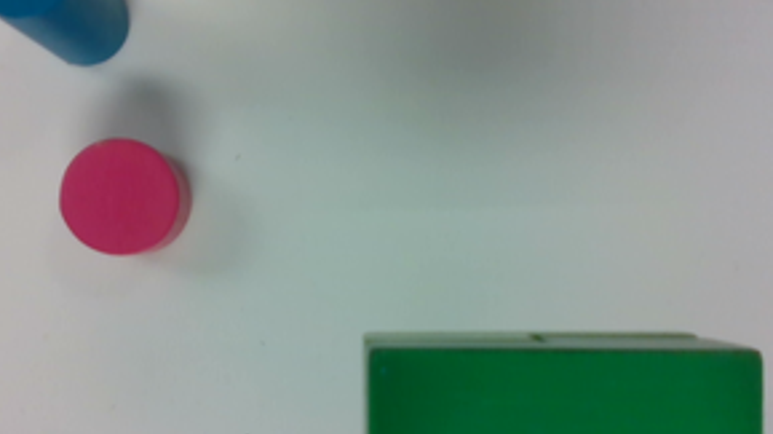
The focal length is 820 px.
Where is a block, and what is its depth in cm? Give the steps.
Location: (124, 191)
Opposite edges: (124, 140), (124, 253)
Span in the image = 253 - 140 = 113 px
True span ≈ 3.3 cm
Distance from the camera = focal length × true span / span in the image = 820 × 3.3 / 113 = 23.9 cm
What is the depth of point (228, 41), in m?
0.27
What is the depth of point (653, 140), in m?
0.27
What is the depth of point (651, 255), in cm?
27.4
